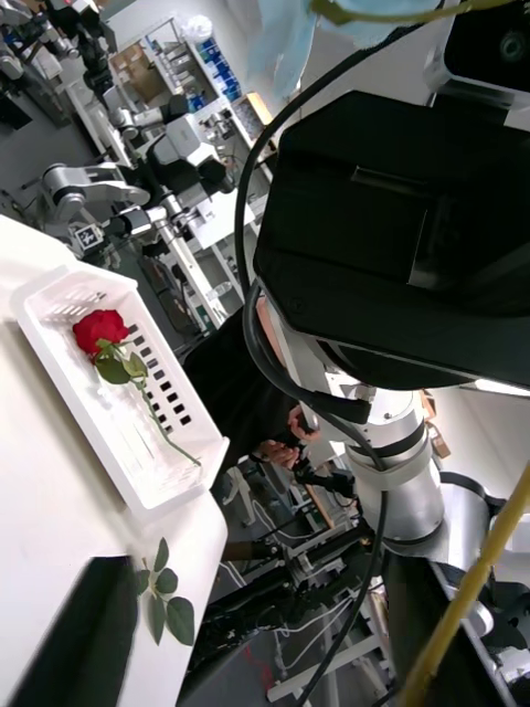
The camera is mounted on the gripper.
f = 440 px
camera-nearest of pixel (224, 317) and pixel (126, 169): Pixel (126, 169).
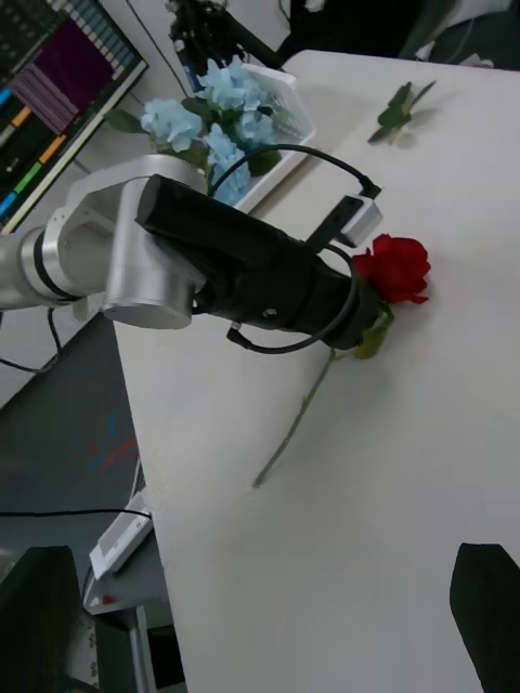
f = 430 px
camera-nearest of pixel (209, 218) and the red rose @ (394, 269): Pixel (209, 218).
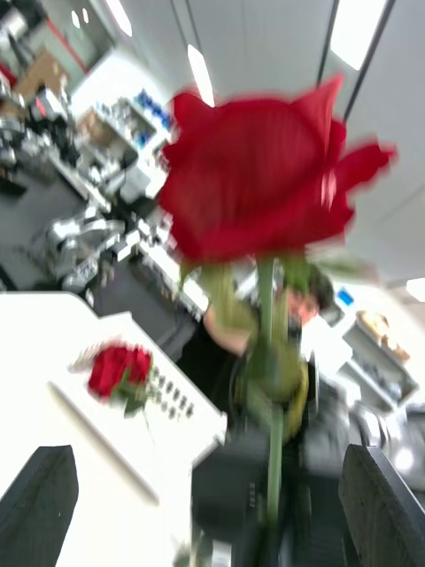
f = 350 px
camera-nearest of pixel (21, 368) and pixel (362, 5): Pixel (21, 368).
